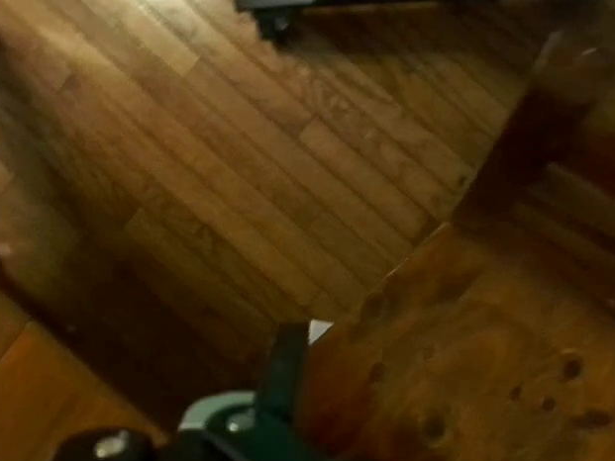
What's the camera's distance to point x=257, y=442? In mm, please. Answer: 110 mm.
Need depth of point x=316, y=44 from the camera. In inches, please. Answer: 53.9 in.
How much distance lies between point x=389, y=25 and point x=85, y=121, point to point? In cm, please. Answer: 61.6 cm.
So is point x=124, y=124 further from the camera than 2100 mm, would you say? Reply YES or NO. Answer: NO.
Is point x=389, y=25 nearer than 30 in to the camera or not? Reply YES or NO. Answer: NO.
